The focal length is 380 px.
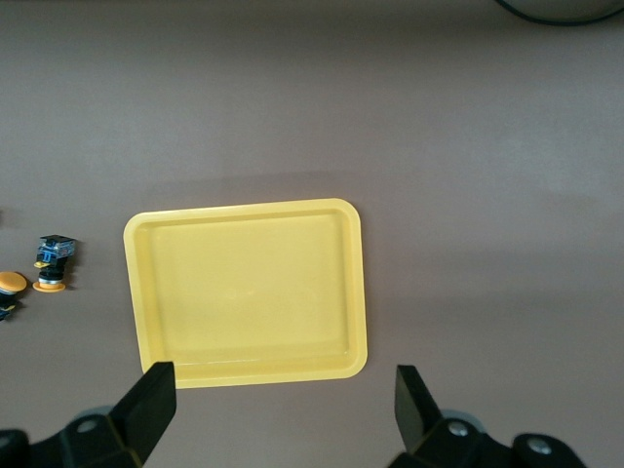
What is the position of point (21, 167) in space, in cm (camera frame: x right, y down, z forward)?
(-42.6, -10.0, 54.4)

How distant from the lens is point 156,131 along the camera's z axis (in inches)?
21.12

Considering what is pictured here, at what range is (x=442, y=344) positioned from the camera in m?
0.57

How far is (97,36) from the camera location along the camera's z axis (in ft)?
1.71

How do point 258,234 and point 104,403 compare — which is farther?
point 104,403

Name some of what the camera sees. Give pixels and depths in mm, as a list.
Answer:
- yellow tray [245, 293]: 566 mm

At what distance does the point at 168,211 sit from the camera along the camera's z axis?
0.52 meters

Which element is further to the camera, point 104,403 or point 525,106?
point 104,403

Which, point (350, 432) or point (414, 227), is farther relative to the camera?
point (350, 432)

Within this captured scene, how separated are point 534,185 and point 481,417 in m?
0.37

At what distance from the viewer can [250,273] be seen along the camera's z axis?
561 millimetres

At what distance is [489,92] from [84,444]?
586mm

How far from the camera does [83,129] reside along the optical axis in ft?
1.76

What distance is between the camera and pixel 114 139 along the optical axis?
0.54 meters

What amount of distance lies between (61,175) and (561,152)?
0.72 meters

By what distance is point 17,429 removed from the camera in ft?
1.95

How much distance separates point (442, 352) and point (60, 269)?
581 mm

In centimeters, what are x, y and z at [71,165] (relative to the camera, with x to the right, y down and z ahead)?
(-35.3, -10.2, 54.4)
